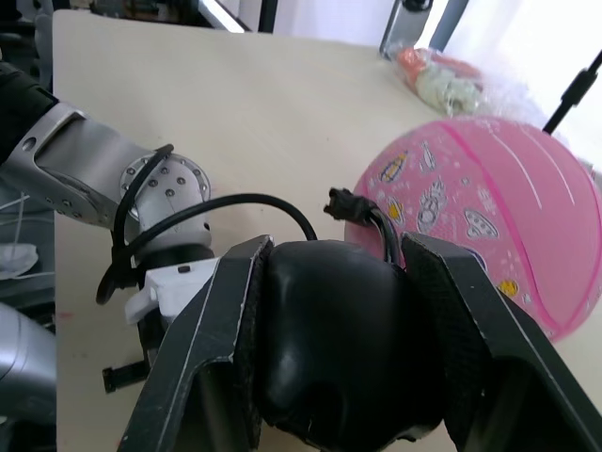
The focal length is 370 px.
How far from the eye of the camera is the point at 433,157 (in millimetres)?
237

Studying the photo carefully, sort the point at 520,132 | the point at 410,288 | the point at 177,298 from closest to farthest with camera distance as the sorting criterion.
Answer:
the point at 410,288 → the point at 177,298 → the point at 520,132

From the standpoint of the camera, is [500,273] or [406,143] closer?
[500,273]

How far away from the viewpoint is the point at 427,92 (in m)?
0.701

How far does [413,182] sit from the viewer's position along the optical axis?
236 mm

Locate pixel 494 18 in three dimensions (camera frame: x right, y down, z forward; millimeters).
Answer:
(475, -507, 896)

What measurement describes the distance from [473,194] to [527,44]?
0.841m

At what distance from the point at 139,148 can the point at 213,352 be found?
0.226 m

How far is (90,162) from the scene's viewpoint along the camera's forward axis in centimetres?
22.6

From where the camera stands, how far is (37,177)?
21.3 cm

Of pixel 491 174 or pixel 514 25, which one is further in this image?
pixel 514 25

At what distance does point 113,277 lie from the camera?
0.213 metres

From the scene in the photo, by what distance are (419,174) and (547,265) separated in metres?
0.092

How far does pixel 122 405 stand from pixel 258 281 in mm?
194

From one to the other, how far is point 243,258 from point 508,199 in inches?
7.53

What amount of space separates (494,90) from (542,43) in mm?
277

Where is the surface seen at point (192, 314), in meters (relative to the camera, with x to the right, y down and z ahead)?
(-0.020, 0.016, 0.065)

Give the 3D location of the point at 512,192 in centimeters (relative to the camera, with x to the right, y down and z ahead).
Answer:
(12.5, -1.8, 21.6)

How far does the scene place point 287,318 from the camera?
0.236 ft

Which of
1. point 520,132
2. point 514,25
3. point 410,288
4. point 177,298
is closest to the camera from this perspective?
point 410,288

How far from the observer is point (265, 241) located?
94mm

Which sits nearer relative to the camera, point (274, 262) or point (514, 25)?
point (274, 262)

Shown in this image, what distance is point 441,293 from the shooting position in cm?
7.2
